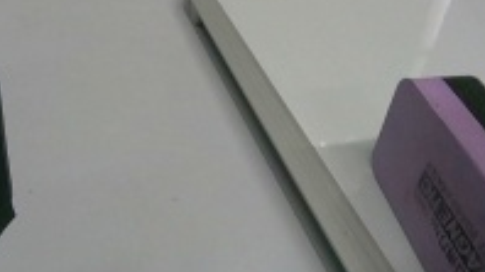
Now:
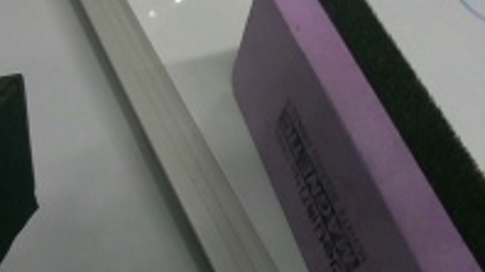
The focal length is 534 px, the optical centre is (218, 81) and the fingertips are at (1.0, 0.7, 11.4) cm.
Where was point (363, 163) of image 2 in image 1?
out of view
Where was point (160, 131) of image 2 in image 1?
[314, 194]
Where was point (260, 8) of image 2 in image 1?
[403, 93]
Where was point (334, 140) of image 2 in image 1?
[472, 186]
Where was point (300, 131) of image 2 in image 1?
[439, 186]
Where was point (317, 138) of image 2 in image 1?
[455, 188]
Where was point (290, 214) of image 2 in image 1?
[428, 267]
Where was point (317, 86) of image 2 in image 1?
[455, 145]
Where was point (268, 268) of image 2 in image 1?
out of view
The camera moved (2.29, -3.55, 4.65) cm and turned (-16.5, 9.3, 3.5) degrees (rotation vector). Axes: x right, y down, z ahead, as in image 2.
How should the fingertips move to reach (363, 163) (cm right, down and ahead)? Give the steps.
Match in image 1: out of view, so can't triangulate
Estimated depth: about 12.1 cm
Right of the camera = (x - centre x) * depth / focal length = (363 - 218) * 12.1 / 534 = 3.3 cm
Down from the camera = (y - centre y) * depth / focal length = (163 - 81) * 12.1 / 534 = 1.9 cm
From the fingertips = (right, down, depth) - fingertips = (3.3, 1.9, 12.1) - (1.0, 0.7, 11.4) = (2.3, 1.2, 0.7) cm
Between the fingers? maybe
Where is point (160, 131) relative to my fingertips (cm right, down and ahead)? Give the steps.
Match in image 1: (314, 194)
Lens distortion: small
Corrected for the turn = (314, 194) rotated by (16.5, -9.3, -3.5) degrees = (227, 34)
Disparity in y = 34 - 131 = -97 px
Pixels from centre = 34 - 81 = -47 px
Depth = (focal length * move down - pixels from centre * move ahead) / disparity = (534 * (-3.55) - (-47) * 4.65) / (-97) = (-1895.7 - (-218.55)) / (-97) = -1677.15 / (-97) = 17.3 cm
Right of the camera = (x - centre x) * depth / focal length = (160 - 218) * 17.3 / 534 = -1.9 cm
Down from the camera = (y - centre y) * depth / focal length = (131 - 81) * 17.3 / 534 = 1.6 cm
From the fingertips = (right, down, depth) - fingertips = (-1.9, 1.6, 17.3) - (1.0, 0.7, 11.4) = (-2.9, 0.9, 5.9) cm
Between the fingers? no
